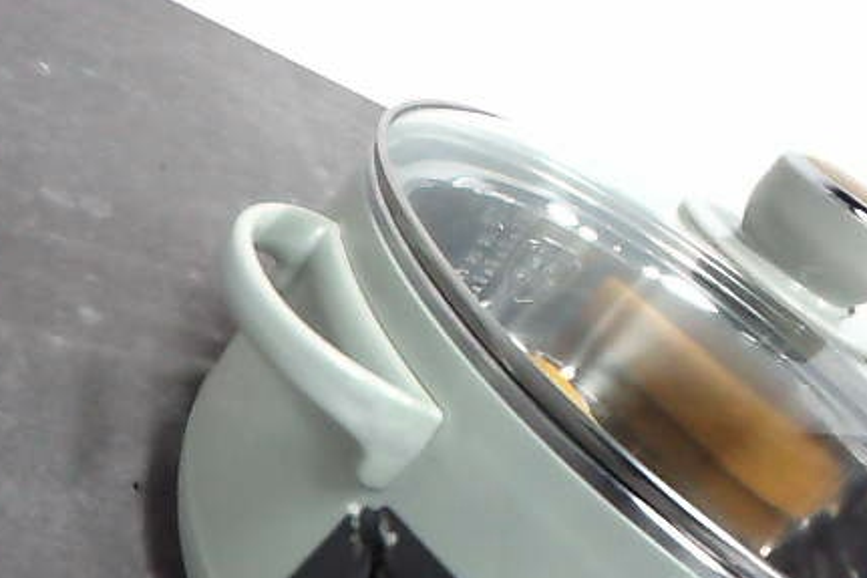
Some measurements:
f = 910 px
> In gripper-forward terms, how far away is the knob at 829,230 from the tips? Report lengths in centimeters.
11.3 cm.
> How far to the left or right of where the gripper is pointing is the knob at 829,230? Report lengths in centimeters.
Right 11.6 cm.
